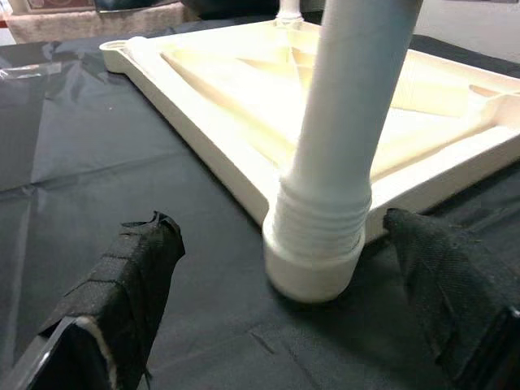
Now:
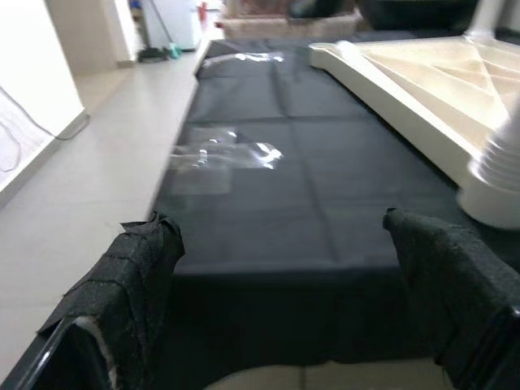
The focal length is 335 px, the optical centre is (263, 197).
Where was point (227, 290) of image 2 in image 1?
out of view
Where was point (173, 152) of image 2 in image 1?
out of view
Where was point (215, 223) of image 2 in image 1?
out of view
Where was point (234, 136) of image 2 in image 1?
out of view
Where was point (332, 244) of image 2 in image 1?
out of view
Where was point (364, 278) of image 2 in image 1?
out of view
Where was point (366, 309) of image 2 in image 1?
out of view
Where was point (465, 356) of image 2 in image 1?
on the gripper
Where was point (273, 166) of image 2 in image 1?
out of view
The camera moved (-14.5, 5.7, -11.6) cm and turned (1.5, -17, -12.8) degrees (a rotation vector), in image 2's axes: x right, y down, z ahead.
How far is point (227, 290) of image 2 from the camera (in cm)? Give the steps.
In image 1: out of view, so can't triangulate
Estimated depth ≈ 23.1 cm
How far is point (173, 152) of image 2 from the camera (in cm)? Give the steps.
In image 1: out of view, so can't triangulate
Estimated depth ≈ 38.5 cm
